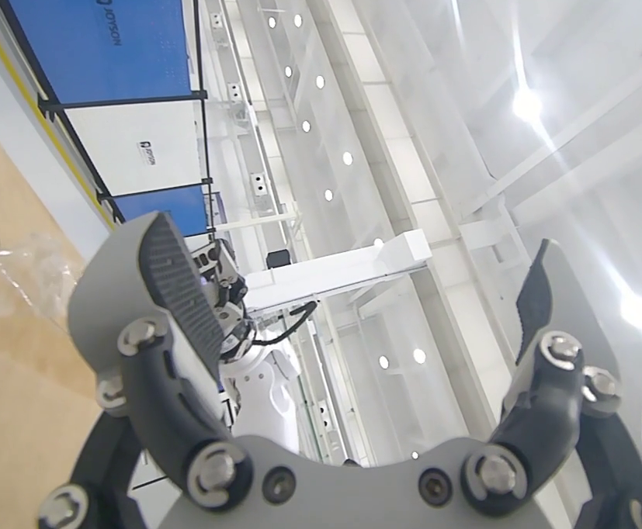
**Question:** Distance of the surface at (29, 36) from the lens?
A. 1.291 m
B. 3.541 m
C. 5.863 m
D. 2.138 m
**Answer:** D.

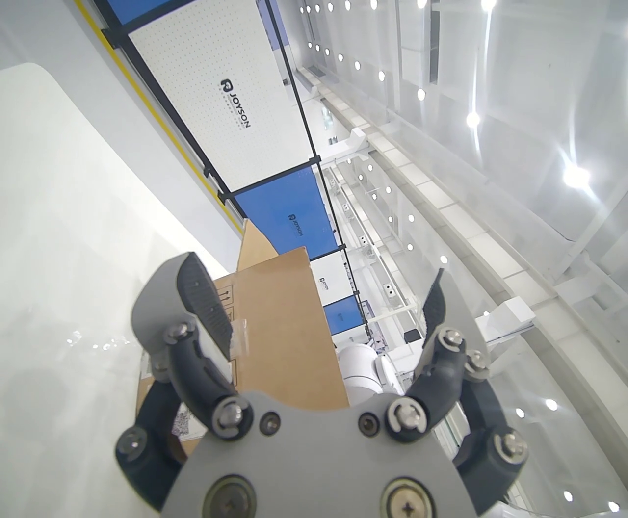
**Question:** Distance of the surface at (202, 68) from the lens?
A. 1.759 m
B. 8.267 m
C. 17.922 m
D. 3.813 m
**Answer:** A.

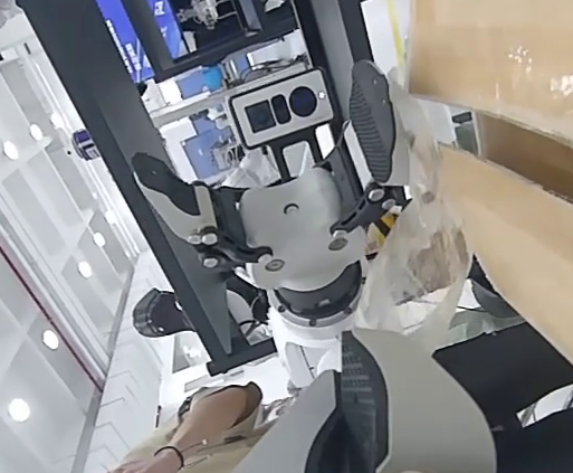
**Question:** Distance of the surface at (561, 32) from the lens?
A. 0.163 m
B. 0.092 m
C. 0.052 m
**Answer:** A.

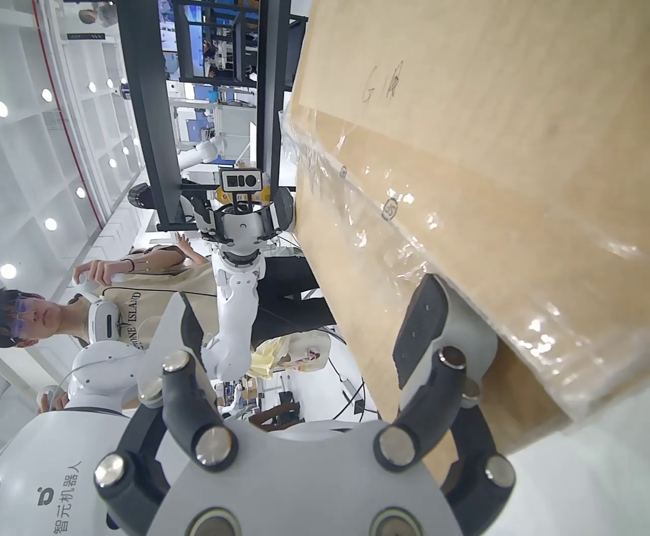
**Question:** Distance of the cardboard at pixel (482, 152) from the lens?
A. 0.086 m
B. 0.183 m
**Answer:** A.

